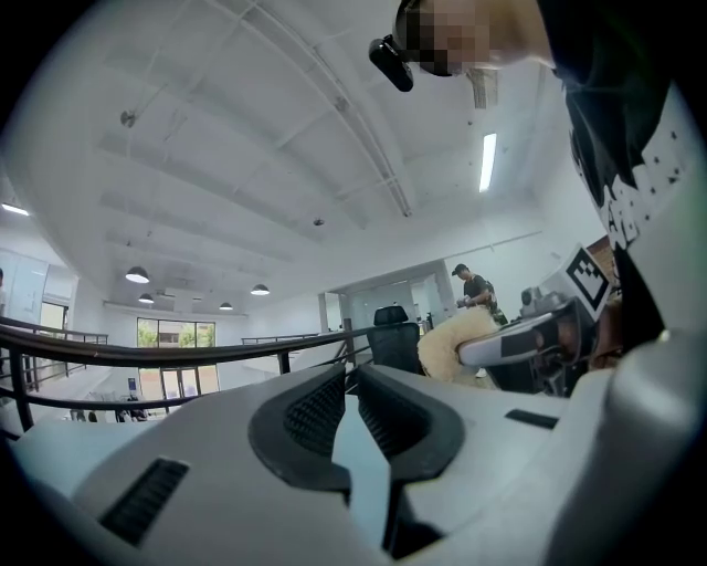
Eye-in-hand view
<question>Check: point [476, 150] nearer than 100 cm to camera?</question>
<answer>No</answer>
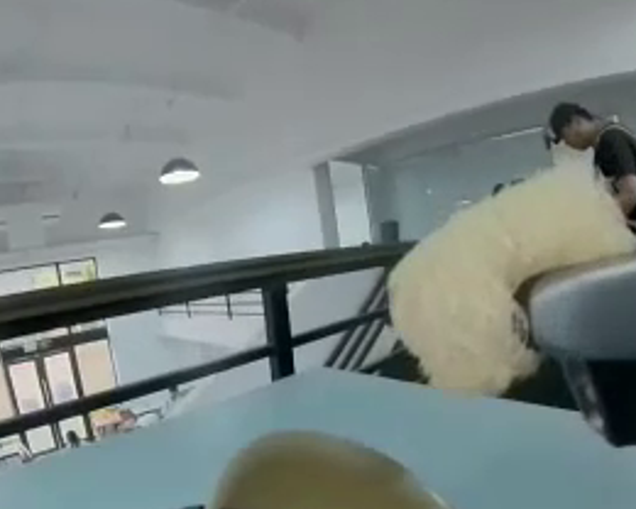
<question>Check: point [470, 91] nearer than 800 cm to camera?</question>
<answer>Yes</answer>
